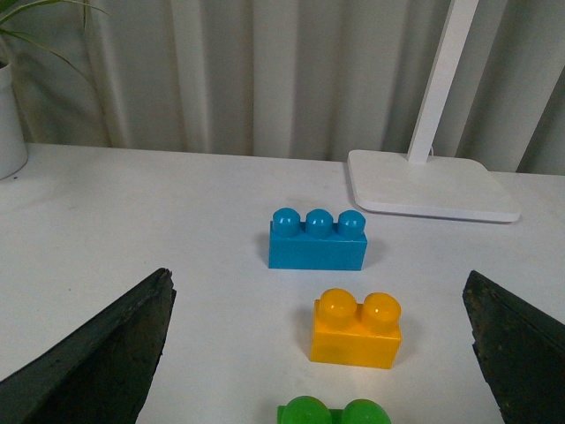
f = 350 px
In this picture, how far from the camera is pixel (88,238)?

0.387 metres

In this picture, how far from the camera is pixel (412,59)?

0.554 metres

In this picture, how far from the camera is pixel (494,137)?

0.601 metres

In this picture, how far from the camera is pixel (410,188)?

0.478 metres

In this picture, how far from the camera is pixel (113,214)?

0.425 metres

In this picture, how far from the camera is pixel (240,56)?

0.575 metres

